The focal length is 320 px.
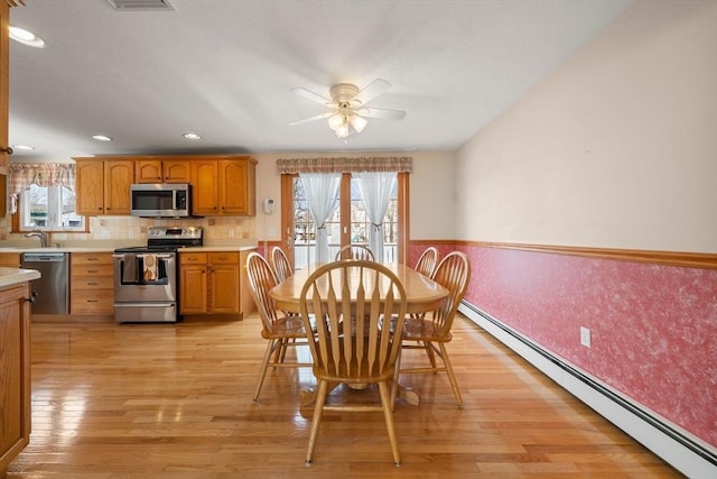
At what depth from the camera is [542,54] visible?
2.03 metres

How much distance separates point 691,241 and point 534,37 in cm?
134

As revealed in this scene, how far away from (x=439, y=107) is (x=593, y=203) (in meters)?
1.51

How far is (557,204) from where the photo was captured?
2229 mm

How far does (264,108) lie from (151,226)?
266 cm

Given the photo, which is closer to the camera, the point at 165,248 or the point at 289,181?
the point at 165,248

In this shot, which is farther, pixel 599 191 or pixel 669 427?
pixel 599 191

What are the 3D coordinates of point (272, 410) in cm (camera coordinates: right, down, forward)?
(-50, 99, 186)

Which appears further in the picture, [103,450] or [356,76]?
[356,76]

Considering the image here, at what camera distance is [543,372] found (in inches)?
90.7

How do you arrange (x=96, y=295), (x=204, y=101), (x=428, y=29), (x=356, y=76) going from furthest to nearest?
(x=96, y=295) > (x=204, y=101) > (x=356, y=76) > (x=428, y=29)

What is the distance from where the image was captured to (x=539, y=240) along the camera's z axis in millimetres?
2453

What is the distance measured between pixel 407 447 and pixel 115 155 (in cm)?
494

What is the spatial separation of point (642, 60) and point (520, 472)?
2.00m

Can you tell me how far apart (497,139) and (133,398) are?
3565 mm

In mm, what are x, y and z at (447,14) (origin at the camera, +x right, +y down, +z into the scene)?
(458, -1158, 1649)

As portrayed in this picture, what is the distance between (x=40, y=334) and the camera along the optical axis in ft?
10.7

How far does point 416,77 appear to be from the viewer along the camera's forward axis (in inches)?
90.9

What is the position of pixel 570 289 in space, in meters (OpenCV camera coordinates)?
(1.38, 0.33, 2.08)

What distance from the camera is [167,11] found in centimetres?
164

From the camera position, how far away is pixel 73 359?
2643mm

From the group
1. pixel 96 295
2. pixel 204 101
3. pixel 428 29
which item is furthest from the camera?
pixel 96 295

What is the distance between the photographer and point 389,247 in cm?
448
